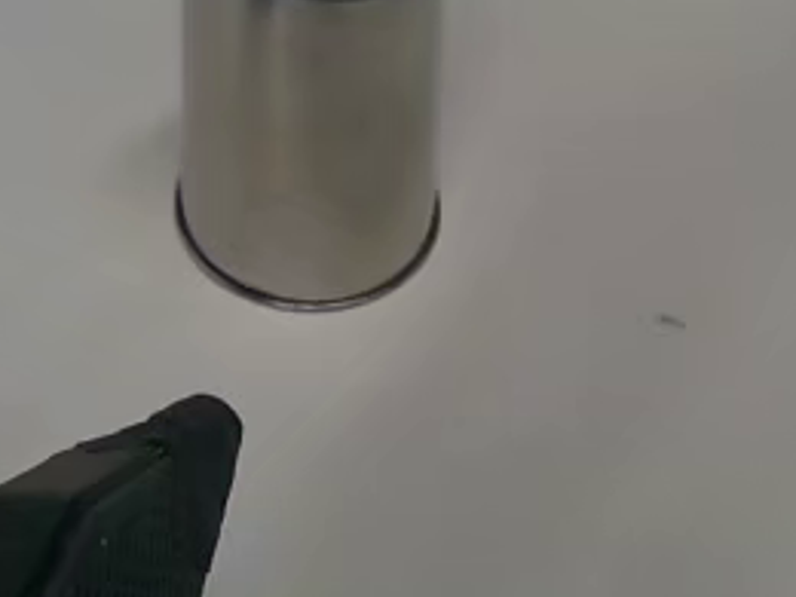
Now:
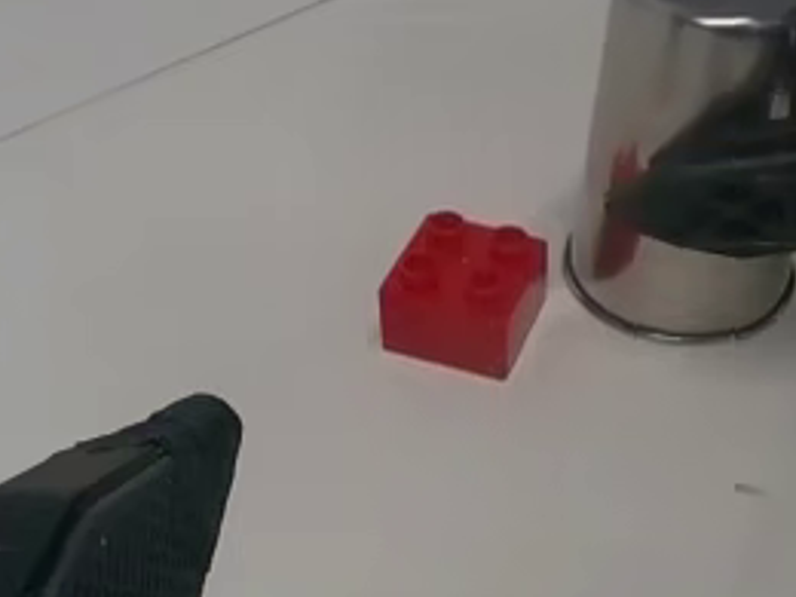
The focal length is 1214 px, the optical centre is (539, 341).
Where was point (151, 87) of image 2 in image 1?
out of view
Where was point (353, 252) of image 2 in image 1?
hidden
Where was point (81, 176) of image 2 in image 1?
out of view
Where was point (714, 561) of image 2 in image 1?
[657, 400]
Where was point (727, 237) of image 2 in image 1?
moved
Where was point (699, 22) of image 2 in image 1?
moved
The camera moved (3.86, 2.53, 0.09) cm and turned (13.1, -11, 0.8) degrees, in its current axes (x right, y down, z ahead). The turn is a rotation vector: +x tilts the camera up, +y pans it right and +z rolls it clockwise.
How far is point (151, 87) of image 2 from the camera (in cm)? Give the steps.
In image 1: out of view, so can't triangulate
Estimated depth: about 35.1 cm
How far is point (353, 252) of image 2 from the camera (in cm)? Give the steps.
In image 1: hidden, so can't triangulate
Estimated depth: about 30.0 cm
